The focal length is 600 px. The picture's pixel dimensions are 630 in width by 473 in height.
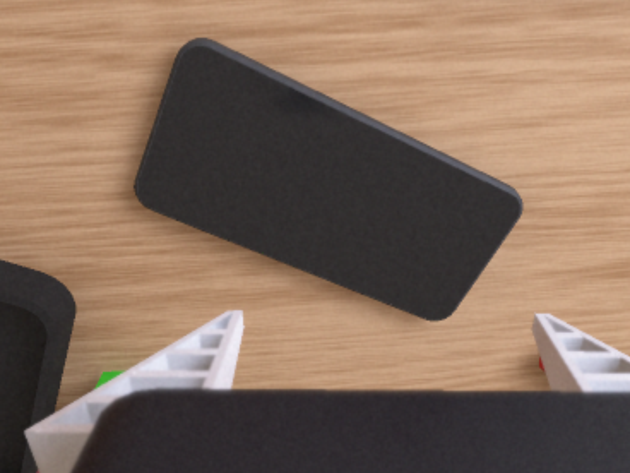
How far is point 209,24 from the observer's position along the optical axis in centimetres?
23.8

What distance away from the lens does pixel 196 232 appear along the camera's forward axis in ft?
0.916

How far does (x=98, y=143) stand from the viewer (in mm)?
261

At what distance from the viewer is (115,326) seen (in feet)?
0.999

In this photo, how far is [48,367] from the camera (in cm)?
28.9

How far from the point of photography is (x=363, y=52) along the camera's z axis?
0.241 meters

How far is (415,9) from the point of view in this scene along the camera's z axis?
0.233 m

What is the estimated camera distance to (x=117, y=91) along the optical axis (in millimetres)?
251
